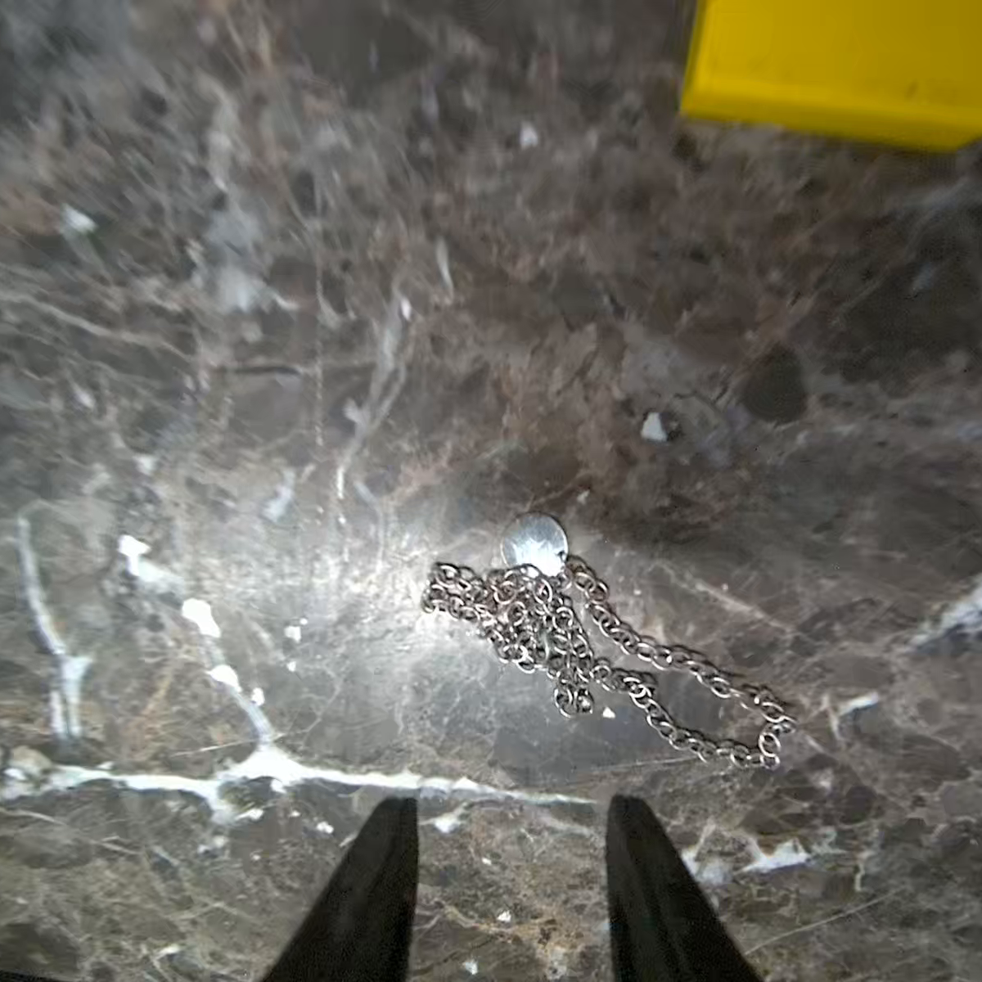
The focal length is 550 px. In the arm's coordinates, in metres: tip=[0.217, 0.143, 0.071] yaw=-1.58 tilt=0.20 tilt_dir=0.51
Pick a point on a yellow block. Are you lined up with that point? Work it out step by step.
Yellow block: pixel (907, 73)
Where the gripper would land: (530, 631)
Offset right in the picture: about 0.069 m
Offset up in the picture: about 0.119 m
Picture right, in the arm's axes = (cos(yaw), sin(yaw)) = (cos(-1.58), sin(-1.58)) = (-0.009, -1.000)
Picture up, in the arm's axes = (-sin(yaw), cos(yaw)) = (1.000, -0.009)
Move = offset right * picture right + offset up * picture up = 0.069 * (-0.009, -1.000) + 0.119 * (1.000, -0.009) = (0.118, -0.070) m
Target = tip + move = (0.217, 0.143) + (0.118, -0.070) = (0.335, 0.073) m
Distance to move = sqrt(0.118^2 + (-0.070)^2) = 0.137 m
Lined up (within 0.02 m)? 0.137 >= 0.02, so no
